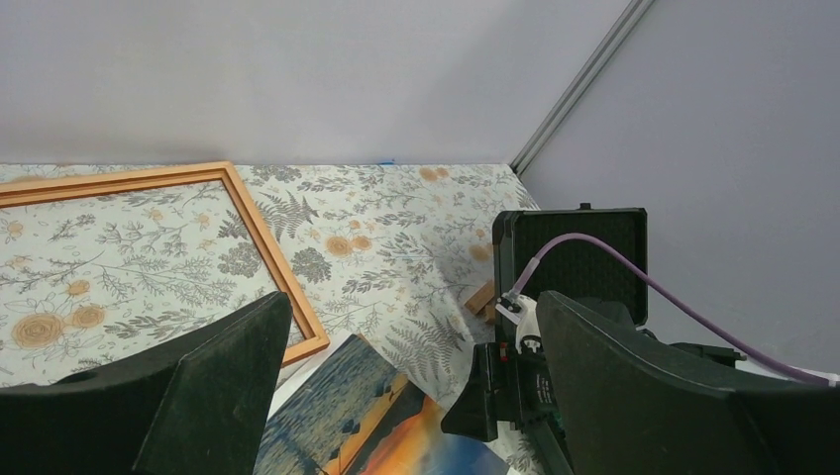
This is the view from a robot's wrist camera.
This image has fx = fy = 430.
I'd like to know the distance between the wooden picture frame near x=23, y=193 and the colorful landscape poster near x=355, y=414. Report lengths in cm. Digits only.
47.4
